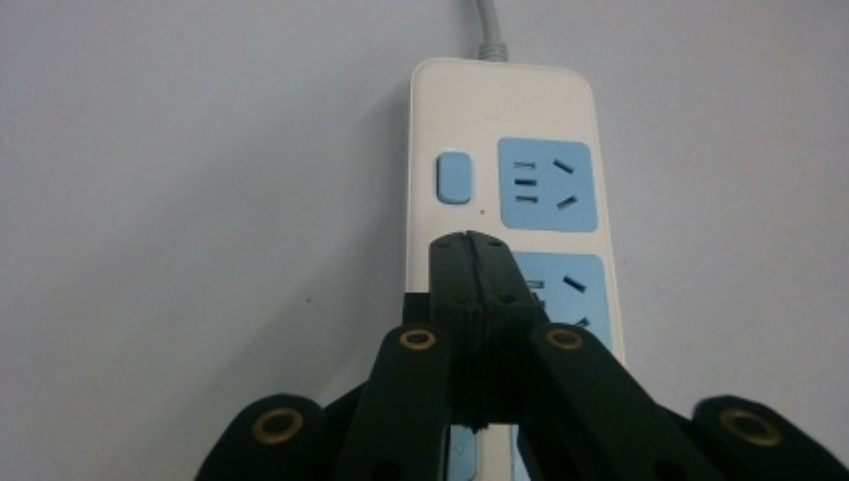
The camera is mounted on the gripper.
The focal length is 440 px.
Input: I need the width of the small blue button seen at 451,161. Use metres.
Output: 0.012m.
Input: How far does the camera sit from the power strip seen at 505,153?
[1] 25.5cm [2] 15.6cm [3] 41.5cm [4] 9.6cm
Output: [2] 15.6cm
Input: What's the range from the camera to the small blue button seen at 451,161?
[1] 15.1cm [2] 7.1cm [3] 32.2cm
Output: [1] 15.1cm
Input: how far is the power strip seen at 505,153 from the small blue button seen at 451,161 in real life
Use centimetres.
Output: 2.1cm.
